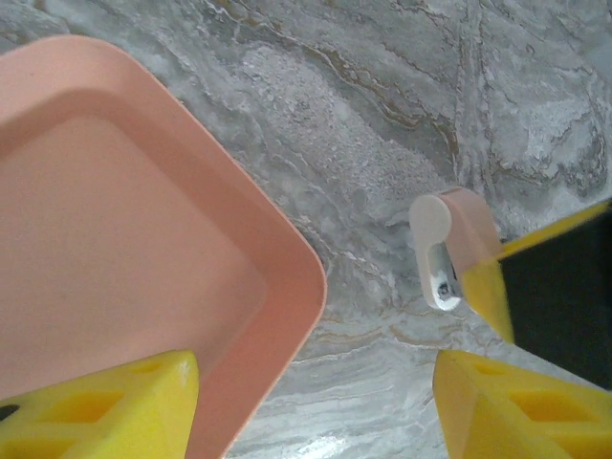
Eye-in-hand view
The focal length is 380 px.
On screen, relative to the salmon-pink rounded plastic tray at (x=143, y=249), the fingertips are lower.
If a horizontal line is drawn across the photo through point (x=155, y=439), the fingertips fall above it.
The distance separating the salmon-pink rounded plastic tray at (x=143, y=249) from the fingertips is 10.0 centimetres.
